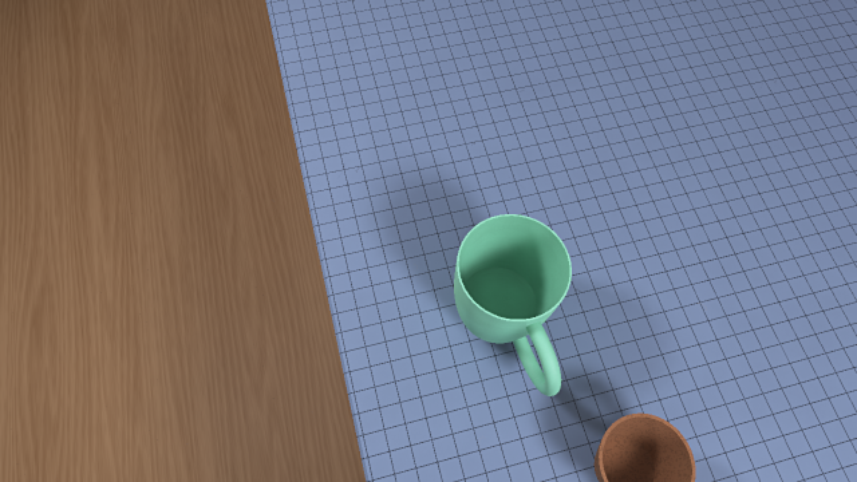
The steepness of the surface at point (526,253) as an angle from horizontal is 85°.
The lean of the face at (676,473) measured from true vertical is 12°.
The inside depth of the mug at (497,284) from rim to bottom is 3.0 inches.
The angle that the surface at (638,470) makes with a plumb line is 90°.
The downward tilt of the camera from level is 66°.
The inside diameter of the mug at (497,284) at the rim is 2.7 inches.
